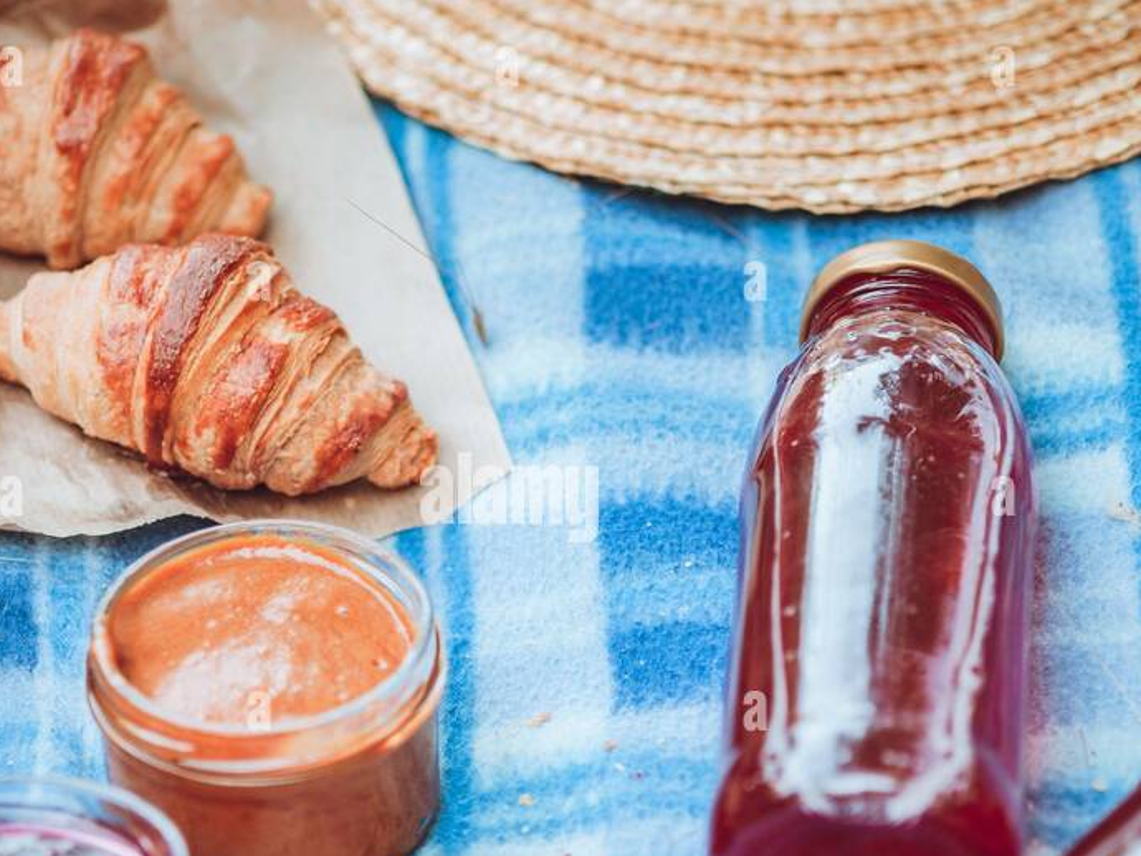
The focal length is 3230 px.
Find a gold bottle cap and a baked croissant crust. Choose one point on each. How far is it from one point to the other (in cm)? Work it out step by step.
Gold bottle cap: pixel (910, 261), depth ≈ 83.7 cm
Baked croissant crust: pixel (209, 369), depth ≈ 85.7 cm
Gap in the image plane ≈ 18.5 cm
Depth gap = 85.7 - 83.7 = 2.0 cm
Total distance = sqrt(gap in the image plane^2 + depth gap^2) = sqrt(18.5^2 + 2.0^2) = 18.6 cm
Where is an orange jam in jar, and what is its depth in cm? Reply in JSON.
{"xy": [275, 706], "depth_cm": 77.1}
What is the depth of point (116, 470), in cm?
88.8
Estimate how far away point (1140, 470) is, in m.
0.87
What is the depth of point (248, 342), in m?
0.86
